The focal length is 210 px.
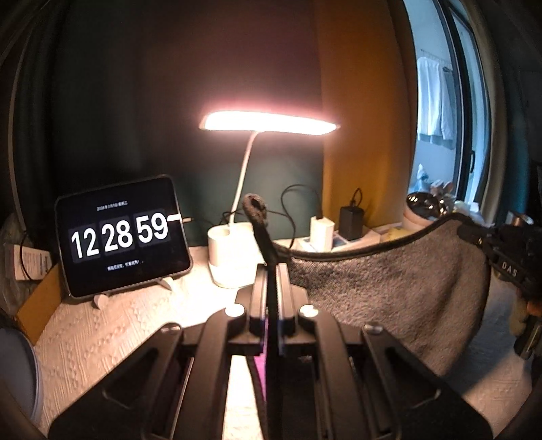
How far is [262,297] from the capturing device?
0.292 feet

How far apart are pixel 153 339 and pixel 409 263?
195 mm

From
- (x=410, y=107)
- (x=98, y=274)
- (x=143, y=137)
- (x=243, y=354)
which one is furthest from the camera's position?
(x=410, y=107)

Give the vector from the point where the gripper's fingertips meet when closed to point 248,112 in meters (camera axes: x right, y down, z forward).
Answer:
(-0.019, -0.131, 0.038)

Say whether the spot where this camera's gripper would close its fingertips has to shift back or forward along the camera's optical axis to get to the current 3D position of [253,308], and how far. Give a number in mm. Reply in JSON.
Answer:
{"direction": "back", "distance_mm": 49}

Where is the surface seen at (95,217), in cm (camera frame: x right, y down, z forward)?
(-29.9, -0.3, 26.4)

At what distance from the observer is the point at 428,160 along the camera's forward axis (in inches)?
64.13

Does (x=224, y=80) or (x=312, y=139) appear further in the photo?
(x=312, y=139)

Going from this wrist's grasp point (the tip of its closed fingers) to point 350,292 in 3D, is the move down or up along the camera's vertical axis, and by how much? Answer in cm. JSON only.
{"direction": "down", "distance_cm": 2.1}

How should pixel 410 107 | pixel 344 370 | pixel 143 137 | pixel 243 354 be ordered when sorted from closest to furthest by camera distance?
pixel 344 370, pixel 243 354, pixel 143 137, pixel 410 107

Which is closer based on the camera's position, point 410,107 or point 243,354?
point 243,354

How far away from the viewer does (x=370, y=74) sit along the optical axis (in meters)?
0.32

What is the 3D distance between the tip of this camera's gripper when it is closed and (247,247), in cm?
23.2

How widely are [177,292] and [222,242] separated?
0.12 m

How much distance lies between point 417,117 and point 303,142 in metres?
0.33

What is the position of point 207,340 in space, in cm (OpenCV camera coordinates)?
(-2.1, 4.2, 6.1)

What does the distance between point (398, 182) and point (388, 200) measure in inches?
2.10

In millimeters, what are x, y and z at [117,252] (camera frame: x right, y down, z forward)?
(-256, 56, 277)

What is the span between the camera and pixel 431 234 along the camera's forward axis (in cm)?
17.8

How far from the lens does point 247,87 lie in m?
0.31

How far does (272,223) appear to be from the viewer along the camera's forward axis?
1.396ft

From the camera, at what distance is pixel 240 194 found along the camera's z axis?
1.254 ft

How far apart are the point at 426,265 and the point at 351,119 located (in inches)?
13.34

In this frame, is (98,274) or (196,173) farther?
(196,173)

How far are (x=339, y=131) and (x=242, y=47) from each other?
0.837ft

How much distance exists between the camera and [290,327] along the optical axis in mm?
72

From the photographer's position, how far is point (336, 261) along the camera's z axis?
16.0cm
